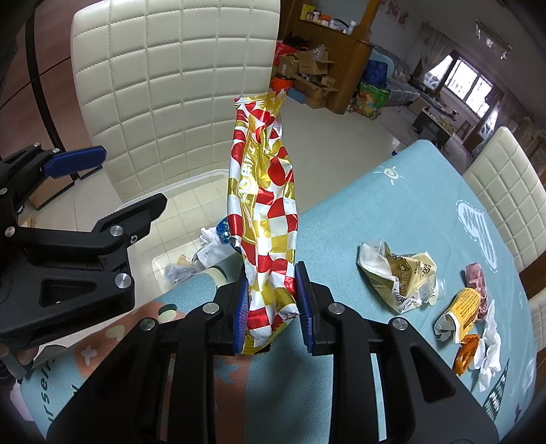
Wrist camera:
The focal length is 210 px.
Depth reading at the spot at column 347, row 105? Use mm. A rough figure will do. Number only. 1908
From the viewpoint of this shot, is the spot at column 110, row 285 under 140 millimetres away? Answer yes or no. Yes.
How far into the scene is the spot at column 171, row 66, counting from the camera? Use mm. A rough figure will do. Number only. 263
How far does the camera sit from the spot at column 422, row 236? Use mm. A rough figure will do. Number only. 197
